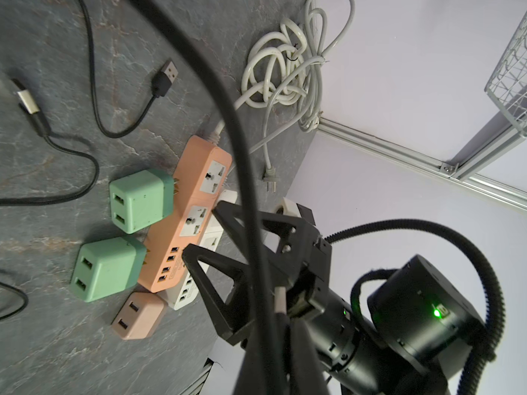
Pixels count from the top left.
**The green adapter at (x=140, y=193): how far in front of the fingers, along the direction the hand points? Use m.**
0.122 m

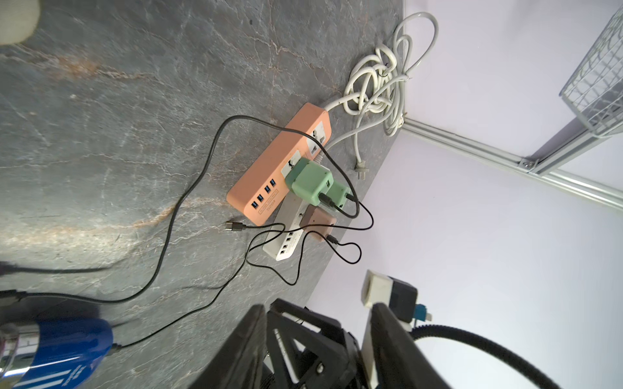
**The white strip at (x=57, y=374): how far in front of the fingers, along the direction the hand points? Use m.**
0.018 m

